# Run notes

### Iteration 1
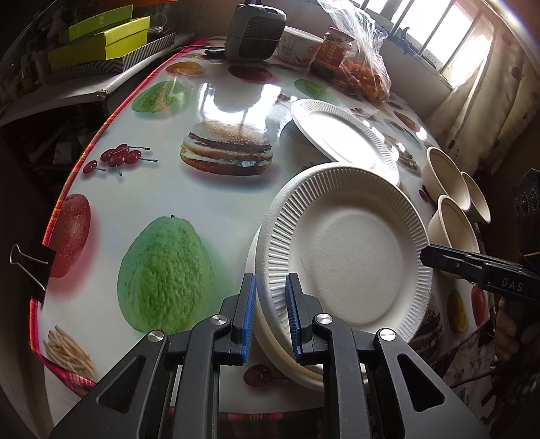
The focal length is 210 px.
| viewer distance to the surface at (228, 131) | 20.9 cm |
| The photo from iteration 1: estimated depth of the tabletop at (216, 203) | 16.7 cm |

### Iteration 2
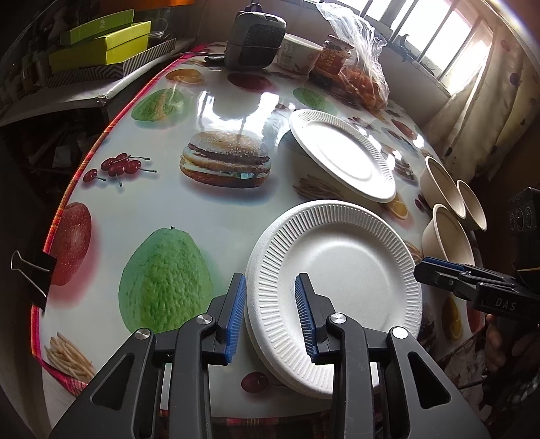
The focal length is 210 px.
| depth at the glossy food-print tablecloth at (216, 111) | 23.8 cm |

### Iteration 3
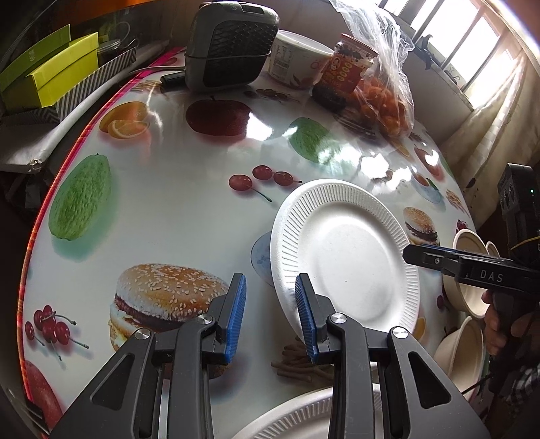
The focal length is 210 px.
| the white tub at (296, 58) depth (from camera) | 24.6 cm |

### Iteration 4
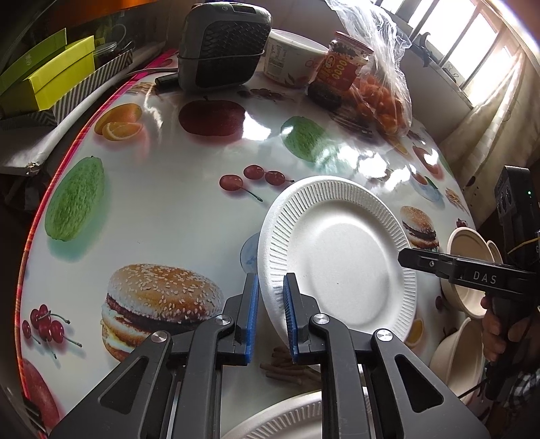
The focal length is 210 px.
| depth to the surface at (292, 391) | 11.6 cm |
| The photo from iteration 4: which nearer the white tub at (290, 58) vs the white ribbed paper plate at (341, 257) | The white ribbed paper plate |

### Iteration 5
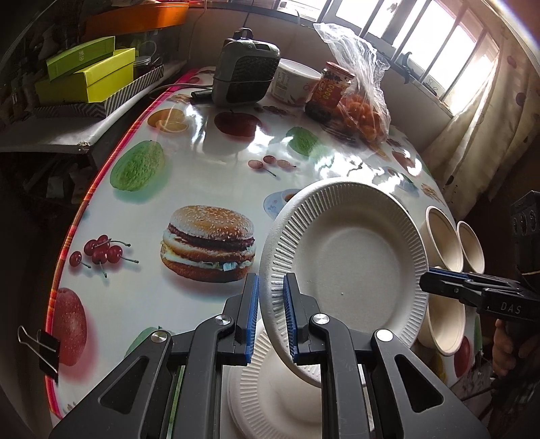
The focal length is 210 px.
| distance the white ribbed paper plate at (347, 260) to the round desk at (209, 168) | 19.2 cm |

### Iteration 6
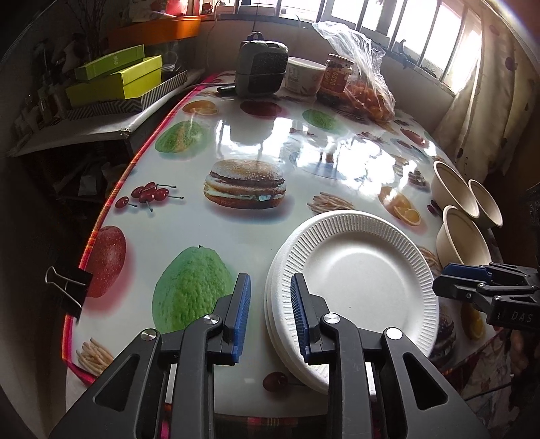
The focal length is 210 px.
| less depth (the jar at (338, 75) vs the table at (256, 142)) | The table |
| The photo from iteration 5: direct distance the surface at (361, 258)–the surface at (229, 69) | 32.1 cm |
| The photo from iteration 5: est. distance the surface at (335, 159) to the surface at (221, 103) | 22.6 cm |
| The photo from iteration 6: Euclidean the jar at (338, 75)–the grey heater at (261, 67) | 18.3 cm |
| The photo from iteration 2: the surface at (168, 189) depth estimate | 16.9 cm |
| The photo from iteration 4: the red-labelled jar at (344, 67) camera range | 22.7 cm |
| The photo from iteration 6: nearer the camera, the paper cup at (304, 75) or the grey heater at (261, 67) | The grey heater |
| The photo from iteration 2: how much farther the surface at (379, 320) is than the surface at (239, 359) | 3.3 cm |
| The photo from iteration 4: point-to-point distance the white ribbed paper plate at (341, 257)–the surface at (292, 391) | 11.5 cm |
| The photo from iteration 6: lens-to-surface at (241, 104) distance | 36.1 cm |
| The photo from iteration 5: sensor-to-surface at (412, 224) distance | 16.8 cm |
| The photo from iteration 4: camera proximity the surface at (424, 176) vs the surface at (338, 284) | The surface at (338, 284) |
